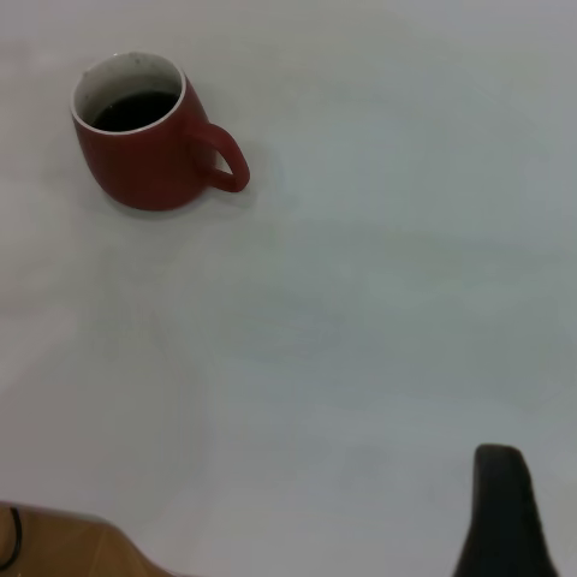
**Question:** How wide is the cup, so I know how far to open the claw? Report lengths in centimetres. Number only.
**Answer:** 9.6

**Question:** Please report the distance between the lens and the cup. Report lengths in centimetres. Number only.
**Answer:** 50.4

